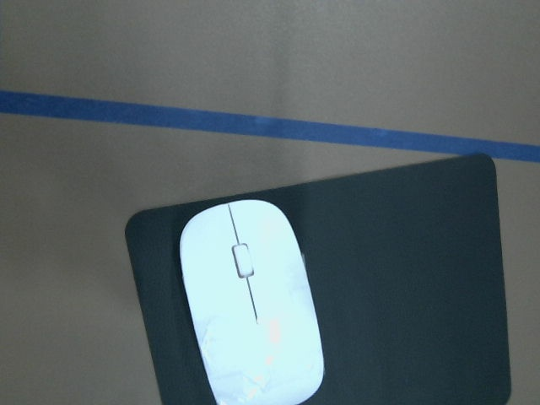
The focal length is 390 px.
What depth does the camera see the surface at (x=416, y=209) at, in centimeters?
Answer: 25.6
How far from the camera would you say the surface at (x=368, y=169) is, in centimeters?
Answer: 24.4
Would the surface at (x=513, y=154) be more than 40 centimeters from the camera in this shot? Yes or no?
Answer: No.
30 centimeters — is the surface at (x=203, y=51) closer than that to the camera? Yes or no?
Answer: Yes.
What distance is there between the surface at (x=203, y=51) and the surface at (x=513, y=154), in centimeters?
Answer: 21.4
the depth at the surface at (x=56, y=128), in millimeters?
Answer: 201
